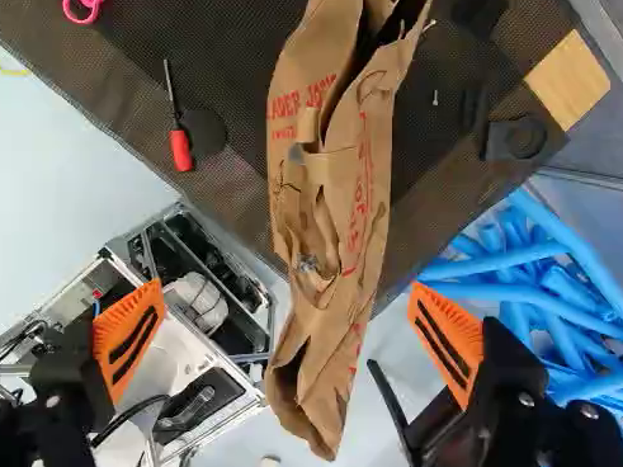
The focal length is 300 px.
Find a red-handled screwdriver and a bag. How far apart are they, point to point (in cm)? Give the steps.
Red-handled screwdriver: pixel (178, 136), depth: about 47.2 cm
Bag: pixel (316, 168), depth: about 20.3 cm
Gap across the image: about 21.5 cm
Depth gap = 47.2 - 20.3 = 26.9 cm
Total distance = sqrt(gap across the image^2 + depth gap^2) = sqrt(21.5^2 + 26.9^2) = 34.4 cm
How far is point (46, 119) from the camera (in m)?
1.071
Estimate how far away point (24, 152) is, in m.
1.103
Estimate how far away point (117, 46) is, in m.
0.451
